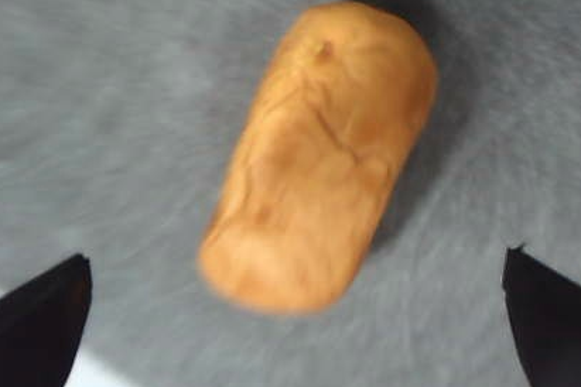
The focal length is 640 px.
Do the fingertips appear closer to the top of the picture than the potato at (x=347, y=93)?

no

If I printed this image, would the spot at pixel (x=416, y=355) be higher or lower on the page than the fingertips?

lower

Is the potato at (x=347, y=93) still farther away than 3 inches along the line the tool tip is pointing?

no

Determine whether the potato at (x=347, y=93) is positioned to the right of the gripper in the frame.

yes

